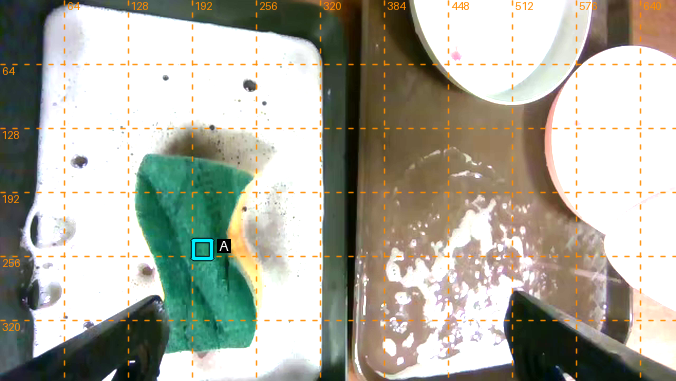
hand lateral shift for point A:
Left 3.2 inches
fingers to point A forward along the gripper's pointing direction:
3.8 inches
